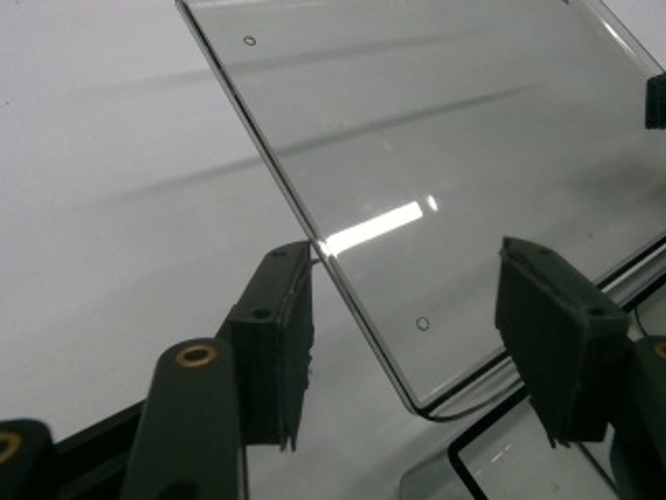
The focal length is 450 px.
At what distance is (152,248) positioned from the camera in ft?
0.475

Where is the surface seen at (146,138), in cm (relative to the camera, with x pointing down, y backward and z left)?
(-4.1, -16.9, 6.9)

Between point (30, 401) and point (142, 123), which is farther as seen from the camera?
point (142, 123)

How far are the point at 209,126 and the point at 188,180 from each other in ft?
0.097

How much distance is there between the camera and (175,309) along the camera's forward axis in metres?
0.135

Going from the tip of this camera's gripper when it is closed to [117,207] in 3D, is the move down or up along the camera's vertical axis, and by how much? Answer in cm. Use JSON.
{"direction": "up", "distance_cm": 2.0}

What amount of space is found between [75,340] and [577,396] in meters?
0.121

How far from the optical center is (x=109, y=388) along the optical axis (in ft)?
0.391

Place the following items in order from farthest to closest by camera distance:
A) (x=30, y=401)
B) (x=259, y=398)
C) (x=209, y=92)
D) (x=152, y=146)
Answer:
(x=209, y=92)
(x=152, y=146)
(x=30, y=401)
(x=259, y=398)

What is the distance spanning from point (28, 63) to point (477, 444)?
0.210 m

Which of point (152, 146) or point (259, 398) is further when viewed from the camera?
point (152, 146)

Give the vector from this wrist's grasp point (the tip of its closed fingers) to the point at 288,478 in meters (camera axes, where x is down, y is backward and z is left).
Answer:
(0.052, -0.004, 0.028)

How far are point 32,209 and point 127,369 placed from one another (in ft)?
0.205

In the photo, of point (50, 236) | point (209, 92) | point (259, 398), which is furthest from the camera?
point (209, 92)

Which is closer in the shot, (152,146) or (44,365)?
(44,365)

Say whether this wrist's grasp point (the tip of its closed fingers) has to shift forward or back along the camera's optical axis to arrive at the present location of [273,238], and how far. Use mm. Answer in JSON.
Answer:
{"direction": "forward", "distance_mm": 44}

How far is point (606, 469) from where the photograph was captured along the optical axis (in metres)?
0.130

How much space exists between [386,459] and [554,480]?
0.051m

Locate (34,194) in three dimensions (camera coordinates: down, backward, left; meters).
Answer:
(-0.018, -0.147, 0.094)

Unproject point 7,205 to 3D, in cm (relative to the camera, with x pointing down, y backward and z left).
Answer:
(-1.4, -14.3, 10.0)

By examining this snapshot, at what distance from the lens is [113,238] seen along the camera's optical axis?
14.4 centimetres

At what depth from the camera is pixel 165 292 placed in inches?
5.40

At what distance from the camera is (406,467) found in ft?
0.401

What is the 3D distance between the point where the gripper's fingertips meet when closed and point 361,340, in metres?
0.032

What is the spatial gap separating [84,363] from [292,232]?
2.86 inches

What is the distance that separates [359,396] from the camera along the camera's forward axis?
131mm

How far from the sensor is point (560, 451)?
13.2cm
